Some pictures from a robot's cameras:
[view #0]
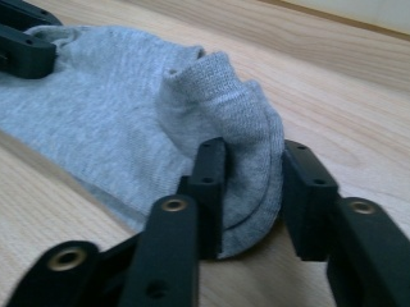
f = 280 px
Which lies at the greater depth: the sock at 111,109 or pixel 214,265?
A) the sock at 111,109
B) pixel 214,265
A)
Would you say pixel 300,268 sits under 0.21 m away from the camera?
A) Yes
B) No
A)
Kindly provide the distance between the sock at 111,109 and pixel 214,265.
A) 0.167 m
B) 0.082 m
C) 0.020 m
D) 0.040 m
B)
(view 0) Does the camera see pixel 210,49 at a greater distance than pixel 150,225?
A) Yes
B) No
A)
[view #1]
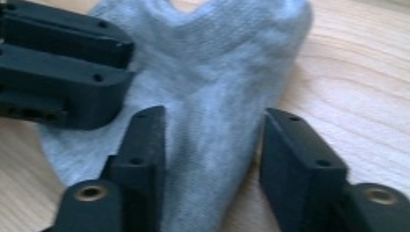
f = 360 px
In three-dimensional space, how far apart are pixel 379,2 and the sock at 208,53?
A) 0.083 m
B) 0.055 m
A)
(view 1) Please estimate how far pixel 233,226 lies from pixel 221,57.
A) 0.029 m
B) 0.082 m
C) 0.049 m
C)
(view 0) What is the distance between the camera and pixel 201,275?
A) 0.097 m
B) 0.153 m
A)
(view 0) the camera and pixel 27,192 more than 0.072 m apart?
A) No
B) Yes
B)
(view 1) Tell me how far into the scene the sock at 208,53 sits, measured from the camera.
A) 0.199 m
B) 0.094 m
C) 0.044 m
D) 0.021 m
B)
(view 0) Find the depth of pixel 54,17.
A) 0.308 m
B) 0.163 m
B)
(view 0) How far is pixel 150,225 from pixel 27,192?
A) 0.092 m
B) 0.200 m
A)
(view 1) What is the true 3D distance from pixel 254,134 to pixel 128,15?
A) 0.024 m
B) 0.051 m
B)
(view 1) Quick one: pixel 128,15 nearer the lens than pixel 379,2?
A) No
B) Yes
B)
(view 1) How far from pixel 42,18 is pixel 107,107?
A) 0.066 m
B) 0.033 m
B)
